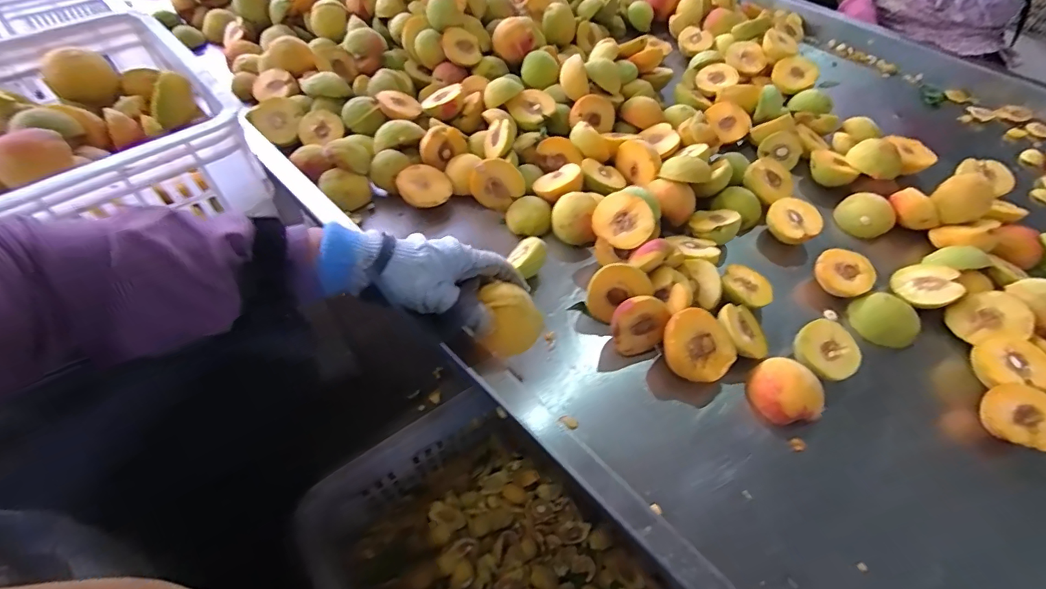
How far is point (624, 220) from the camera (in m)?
0.520
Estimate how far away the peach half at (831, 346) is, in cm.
47.7
